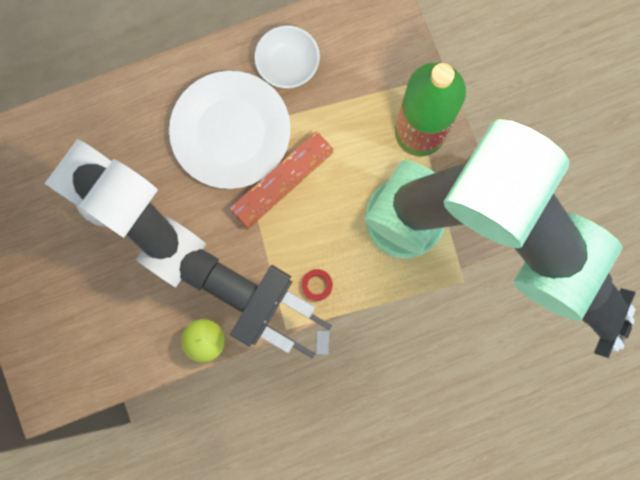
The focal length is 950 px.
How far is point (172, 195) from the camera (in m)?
1.61
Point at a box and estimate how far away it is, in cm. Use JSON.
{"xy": [282, 180], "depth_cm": 158.0}
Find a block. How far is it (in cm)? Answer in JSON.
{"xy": [322, 342], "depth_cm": 147.4}
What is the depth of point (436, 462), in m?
2.38
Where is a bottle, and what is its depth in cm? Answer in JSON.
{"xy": [429, 108], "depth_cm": 137.6}
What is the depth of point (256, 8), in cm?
201.3
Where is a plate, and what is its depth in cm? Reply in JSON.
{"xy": [229, 129], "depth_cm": 162.6}
